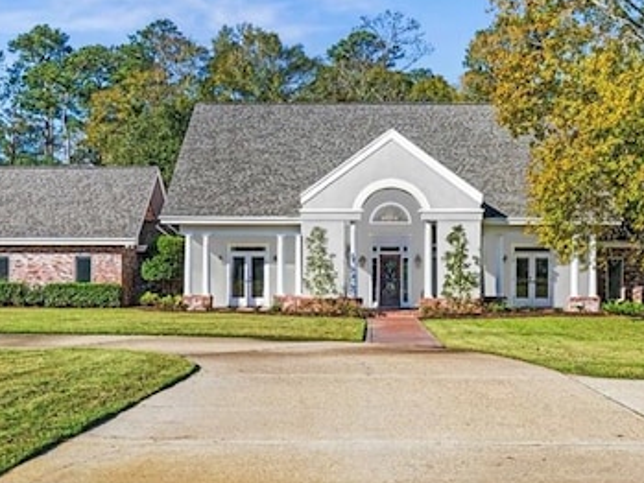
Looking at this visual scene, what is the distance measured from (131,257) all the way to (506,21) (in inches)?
585

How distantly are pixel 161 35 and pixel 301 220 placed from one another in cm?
3591

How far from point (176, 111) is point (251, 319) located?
81.0ft

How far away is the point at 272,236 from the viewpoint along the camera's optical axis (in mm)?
31545

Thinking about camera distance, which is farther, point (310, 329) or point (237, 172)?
point (237, 172)

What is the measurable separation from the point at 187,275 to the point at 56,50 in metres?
46.9

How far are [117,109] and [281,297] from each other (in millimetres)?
30207

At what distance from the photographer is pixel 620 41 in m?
27.0

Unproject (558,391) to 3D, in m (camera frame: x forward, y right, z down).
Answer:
(12.66, 3.05, 1.94)

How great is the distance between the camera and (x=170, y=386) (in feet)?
42.3

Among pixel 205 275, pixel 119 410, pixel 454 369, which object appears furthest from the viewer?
pixel 205 275

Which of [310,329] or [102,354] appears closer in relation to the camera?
[102,354]

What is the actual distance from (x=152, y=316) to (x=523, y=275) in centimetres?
1185

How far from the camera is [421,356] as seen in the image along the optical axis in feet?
56.0

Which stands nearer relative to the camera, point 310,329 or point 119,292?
point 310,329

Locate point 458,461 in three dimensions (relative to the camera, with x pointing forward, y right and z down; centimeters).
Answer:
(826, 115, 185)

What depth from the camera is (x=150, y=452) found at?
28.4 feet

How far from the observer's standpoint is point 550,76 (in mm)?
27953

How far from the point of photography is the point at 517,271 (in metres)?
31.3

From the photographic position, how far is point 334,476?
7.72 metres

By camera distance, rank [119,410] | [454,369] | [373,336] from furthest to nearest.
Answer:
1. [373,336]
2. [454,369]
3. [119,410]

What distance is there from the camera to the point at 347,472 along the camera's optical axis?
7853mm

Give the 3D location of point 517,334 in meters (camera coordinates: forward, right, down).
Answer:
(21.89, 4.37, 2.08)
